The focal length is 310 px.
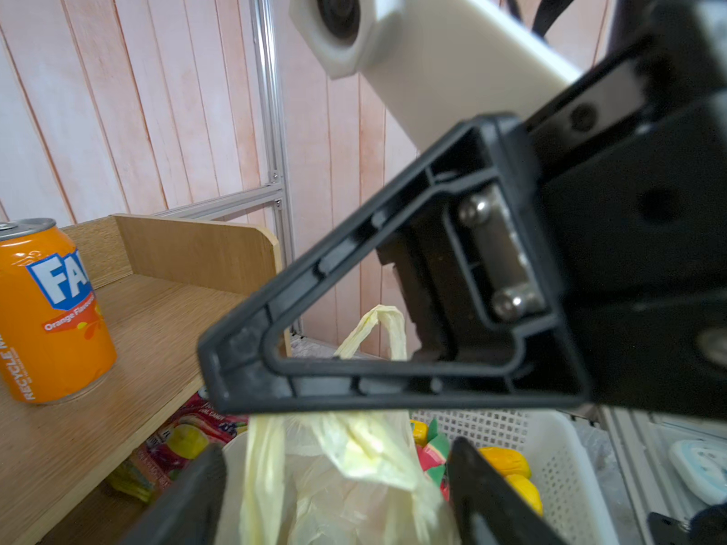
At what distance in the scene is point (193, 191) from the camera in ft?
1.85

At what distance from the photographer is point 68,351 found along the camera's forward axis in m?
0.19

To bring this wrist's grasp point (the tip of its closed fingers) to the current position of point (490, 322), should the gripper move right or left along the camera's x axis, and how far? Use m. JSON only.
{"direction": "right", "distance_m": 0.039}

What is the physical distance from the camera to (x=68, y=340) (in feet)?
0.63

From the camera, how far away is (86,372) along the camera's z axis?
203 millimetres

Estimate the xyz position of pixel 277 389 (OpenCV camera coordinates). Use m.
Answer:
(-0.018, 0.023, 0.062)

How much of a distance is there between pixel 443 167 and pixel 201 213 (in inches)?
23.26

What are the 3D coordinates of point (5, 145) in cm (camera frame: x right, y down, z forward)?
(-42.7, -14.2, 32.9)

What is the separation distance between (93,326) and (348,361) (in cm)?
24.5

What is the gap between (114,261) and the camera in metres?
0.39

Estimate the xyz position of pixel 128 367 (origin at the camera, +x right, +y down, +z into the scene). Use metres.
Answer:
(-0.199, 0.075, 0.239)

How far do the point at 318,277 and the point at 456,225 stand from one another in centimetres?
3.6

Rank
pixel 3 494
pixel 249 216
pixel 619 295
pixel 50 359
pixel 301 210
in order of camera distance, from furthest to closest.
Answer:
1. pixel 301 210
2. pixel 249 216
3. pixel 50 359
4. pixel 3 494
5. pixel 619 295

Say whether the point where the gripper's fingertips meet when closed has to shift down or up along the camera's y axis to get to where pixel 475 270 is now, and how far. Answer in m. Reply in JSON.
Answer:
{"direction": "up", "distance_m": 0.054}

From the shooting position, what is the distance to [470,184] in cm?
7.2

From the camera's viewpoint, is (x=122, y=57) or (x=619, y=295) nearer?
(x=619, y=295)

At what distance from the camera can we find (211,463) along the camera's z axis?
0.07 metres

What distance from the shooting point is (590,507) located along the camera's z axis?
1.225ft

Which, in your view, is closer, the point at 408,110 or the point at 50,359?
the point at 408,110

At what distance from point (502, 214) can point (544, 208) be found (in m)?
0.01

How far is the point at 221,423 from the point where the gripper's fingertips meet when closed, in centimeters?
30.6

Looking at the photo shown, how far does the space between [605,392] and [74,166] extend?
577 millimetres

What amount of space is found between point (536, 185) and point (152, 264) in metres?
0.45

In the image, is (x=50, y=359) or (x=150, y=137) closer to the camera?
(x=50, y=359)

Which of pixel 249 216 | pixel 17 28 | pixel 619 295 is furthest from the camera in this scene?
pixel 249 216

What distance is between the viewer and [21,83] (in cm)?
33.6

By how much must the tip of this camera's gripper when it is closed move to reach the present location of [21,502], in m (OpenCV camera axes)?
(-0.175, 0.063, 0.052)
